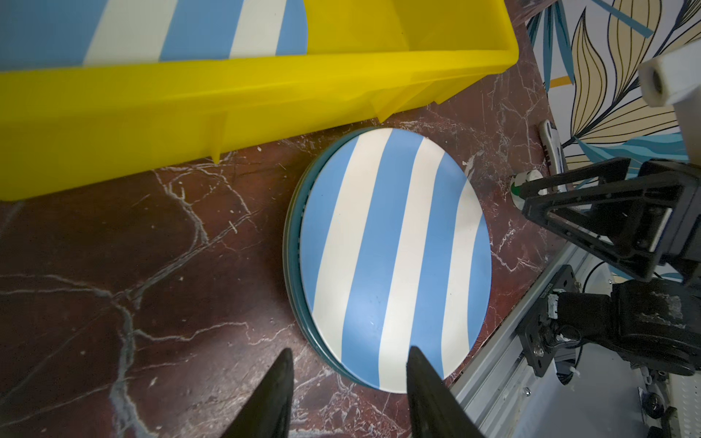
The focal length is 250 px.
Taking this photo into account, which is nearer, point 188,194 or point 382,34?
point 188,194

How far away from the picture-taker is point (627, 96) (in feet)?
1.531

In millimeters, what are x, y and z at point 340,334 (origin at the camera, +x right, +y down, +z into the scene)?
(-7, 76, 173)

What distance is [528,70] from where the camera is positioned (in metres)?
0.476

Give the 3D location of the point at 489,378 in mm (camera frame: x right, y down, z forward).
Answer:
(164, 177, 289)

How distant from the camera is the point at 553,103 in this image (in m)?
0.549

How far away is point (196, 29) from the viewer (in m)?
0.160

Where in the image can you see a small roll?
(536, 175)

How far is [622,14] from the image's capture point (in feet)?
1.444

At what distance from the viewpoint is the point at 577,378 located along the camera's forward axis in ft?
1.298

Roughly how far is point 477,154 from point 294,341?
12.54 inches

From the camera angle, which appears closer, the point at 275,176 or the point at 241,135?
the point at 241,135

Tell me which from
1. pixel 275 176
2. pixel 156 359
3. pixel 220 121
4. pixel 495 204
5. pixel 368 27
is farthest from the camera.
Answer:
pixel 495 204

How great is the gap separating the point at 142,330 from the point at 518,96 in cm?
57.7

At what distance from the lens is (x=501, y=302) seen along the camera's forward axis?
0.325 meters

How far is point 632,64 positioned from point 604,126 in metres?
0.101

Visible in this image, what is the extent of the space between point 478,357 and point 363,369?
190 mm

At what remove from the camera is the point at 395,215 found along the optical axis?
0.217m
